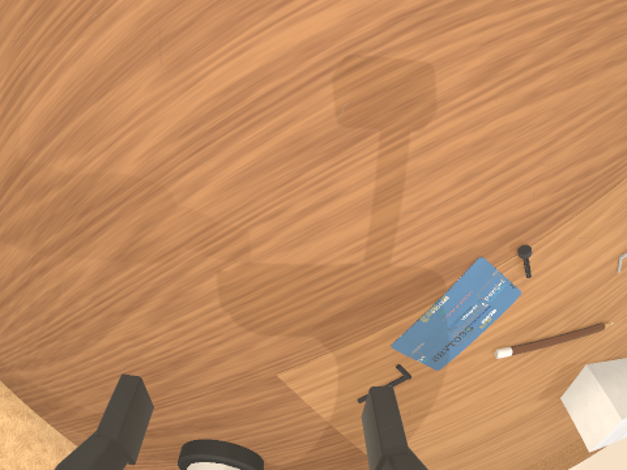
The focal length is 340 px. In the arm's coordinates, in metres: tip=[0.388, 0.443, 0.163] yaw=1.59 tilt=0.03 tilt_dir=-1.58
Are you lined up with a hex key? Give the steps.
Hex key: at (395, 383)
Spot straight below the gripper: (272, 271)
Error right in the image ≈ 0.090 m
Error up in the image ≈ -0.095 m
Image right, in the arm's axes = (cos(yaw), sin(yaw)) = (cos(1.59), sin(1.59)) = (-0.019, 1.000)
Image up, in the arm's axes = (-sin(yaw), cos(yaw)) = (-1.000, -0.019)
Move = error right × image right + error up × image up = 0.090 × (-0.019, 1.000) + (-0.095) × (-1.000, -0.019) = (0.093, 0.092) m
Target = tip + move = (0.388, 0.443) + (0.093, 0.092) = (0.481, 0.535) m
Distance to move = √(0.093² + 0.092²) = 0.131 m
Lined up (within 0.02 m)? 0.131 ≥ 0.02, so no
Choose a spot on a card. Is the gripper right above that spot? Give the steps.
Card: at (459, 316)
Spot straight below the gripper: (272, 271)
Error right in the image ≈ 0.123 m
Error up in the image ≈ -0.032 m
Image right, in the arm's axes = (cos(yaw), sin(yaw)) = (cos(1.59), sin(1.59)) = (-0.019, 1.000)
Image up, in the arm's axes = (-sin(yaw), cos(yaw)) = (-1.000, -0.019)
Move = error right × image right + error up × image up = 0.123 × (-0.019, 1.000) + (-0.032) × (-1.000, -0.019) = (0.030, 0.124) m
Target = tip + move = (0.388, 0.443) + (0.030, 0.124) = (0.418, 0.567) m
Distance to move = √(0.030² + 0.124²) = 0.128 m
Lined up (within 0.02 m)? 0.128 ≥ 0.02, so no
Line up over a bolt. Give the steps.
Bolt: at (524, 253)
Spot straight below the gripper: (272, 271)
Error right in the image ≈ 0.152 m
Error up in the image ≈ 0.020 m
Image right, in the arm's axes = (cos(yaw), sin(yaw)) = (cos(1.59), sin(1.59)) = (-0.019, 1.000)
Image up, in the arm's axes = (-sin(yaw), cos(yaw)) = (-1.000, -0.019)
Move = error right × image right + error up × image up = 0.152 × (-0.019, 1.000) + 0.020 × (-1.000, -0.019) = (-0.023, 0.152) m
Target = tip + move = (0.388, 0.443) + (-0.023, 0.152) = (0.365, 0.595) m
Distance to move = √((-0.023)² + 0.152²) = 0.154 m
Lined up before moving (within 0.02 m)? 0.154 ≥ 0.02, so no
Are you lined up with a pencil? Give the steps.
Pencil: at (550, 341)
Spot straight below the gripper: (272, 271)
Error right in the image ≈ 0.221 m
Error up in the image ≈ -0.062 m
Image right, in the arm's axes = (cos(yaw), sin(yaw)) = (cos(1.59), sin(1.59)) = (-0.019, 1.000)
Image up, in the arm's axes = (-sin(yaw), cos(yaw)) = (-1.000, -0.019)
Move = error right × image right + error up × image up = 0.221 × (-0.019, 1.000) + (-0.062) × (-1.000, -0.019) = (0.058, 0.222) m
Target = tip + move = (0.388, 0.443) + (0.058, 0.222) = (0.446, 0.665) m
Distance to move = √(0.058² + 0.222²) = 0.229 m
Lined up (within 0.02 m)? 0.229 ≥ 0.02, so no
